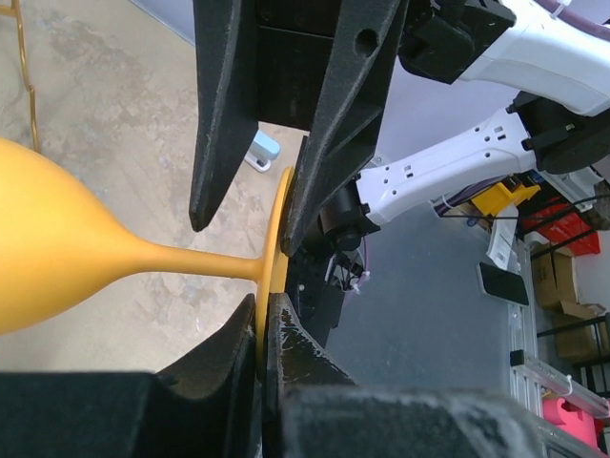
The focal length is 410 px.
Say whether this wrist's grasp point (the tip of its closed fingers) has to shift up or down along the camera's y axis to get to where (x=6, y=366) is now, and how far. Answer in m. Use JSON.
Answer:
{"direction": "down", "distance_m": 0.106}

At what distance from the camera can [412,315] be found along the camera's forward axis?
69.5cm

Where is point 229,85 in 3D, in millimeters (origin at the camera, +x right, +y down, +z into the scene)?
(-29, -54, 154)

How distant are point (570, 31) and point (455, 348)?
1.775 feet

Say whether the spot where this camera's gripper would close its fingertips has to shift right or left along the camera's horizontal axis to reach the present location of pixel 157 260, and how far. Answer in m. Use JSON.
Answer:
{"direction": "left", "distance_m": 0.039}

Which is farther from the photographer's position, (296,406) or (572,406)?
(572,406)

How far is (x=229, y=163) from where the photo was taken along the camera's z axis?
6.86 inches

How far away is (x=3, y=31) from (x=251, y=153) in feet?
1.203

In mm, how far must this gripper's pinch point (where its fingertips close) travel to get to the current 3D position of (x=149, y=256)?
46

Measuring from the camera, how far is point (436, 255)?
0.799m

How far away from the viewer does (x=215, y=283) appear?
0.537 metres

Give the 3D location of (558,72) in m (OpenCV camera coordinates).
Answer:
(0.199, -0.123, 0.328)

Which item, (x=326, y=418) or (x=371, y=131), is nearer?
(x=326, y=418)

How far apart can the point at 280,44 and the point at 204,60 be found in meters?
0.040

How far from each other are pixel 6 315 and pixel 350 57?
0.143 metres

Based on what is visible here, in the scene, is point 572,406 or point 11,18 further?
point 572,406

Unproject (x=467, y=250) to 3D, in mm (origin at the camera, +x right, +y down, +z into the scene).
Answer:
(337, 45, 863)

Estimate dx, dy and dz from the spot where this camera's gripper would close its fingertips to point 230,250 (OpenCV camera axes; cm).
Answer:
(-9.2, 0.4, 42.3)

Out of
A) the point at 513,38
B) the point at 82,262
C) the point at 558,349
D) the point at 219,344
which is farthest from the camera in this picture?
the point at 558,349

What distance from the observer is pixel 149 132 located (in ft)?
1.906

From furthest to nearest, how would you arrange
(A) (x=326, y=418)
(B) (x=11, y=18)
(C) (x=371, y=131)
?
(B) (x=11, y=18) > (C) (x=371, y=131) > (A) (x=326, y=418)

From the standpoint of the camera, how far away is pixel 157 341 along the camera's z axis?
18.34 inches

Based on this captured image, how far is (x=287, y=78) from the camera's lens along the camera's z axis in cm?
19.1

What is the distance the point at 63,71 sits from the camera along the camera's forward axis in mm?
548

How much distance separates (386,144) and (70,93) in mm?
555

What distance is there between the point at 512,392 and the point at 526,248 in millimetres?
401

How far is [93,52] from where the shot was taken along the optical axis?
0.589 metres
